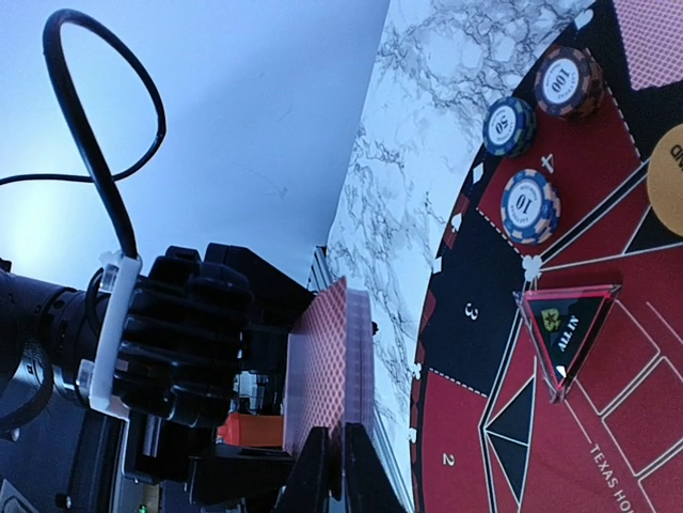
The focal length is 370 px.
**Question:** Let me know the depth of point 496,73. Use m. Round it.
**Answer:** 0.23 m

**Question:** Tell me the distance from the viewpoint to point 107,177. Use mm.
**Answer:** 69 mm

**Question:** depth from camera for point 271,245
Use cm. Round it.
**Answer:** 69 cm

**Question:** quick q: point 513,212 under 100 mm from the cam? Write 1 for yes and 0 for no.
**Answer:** 0

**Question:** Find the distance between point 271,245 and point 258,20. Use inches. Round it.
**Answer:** 16 in

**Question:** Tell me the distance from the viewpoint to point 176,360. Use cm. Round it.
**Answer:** 6 cm

